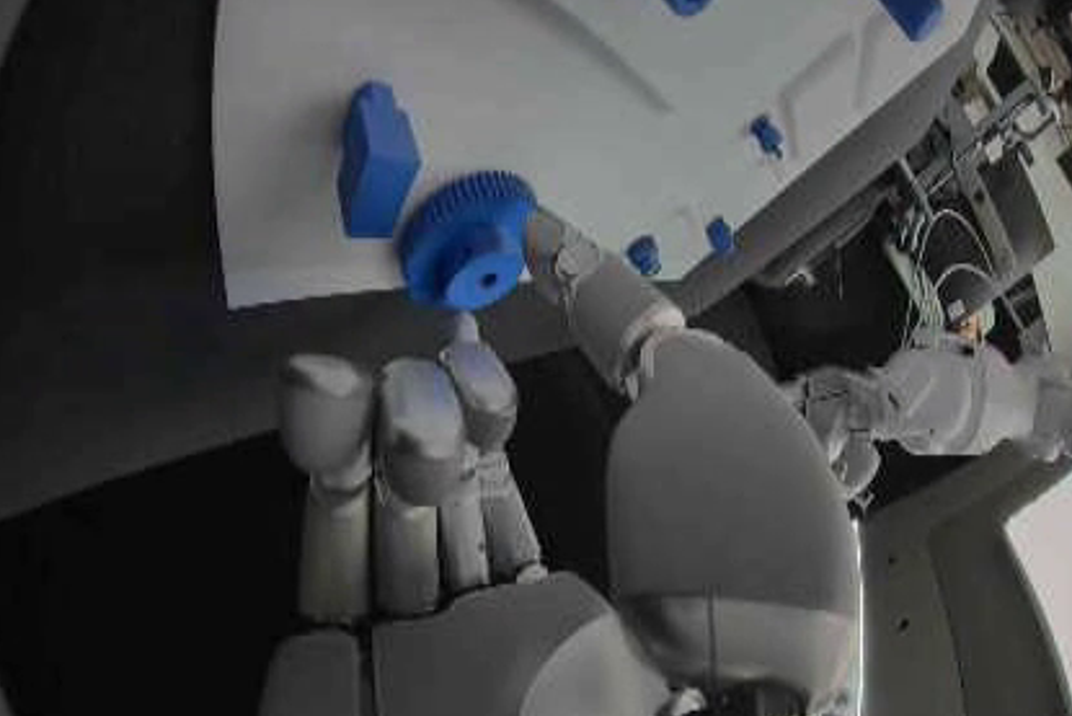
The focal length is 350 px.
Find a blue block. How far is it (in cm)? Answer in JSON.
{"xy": [381, 156], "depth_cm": 6.0}
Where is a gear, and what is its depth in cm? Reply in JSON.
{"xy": [466, 246], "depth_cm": 12.3}
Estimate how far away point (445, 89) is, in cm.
8.3
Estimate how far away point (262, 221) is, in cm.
8.1
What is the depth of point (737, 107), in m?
0.141
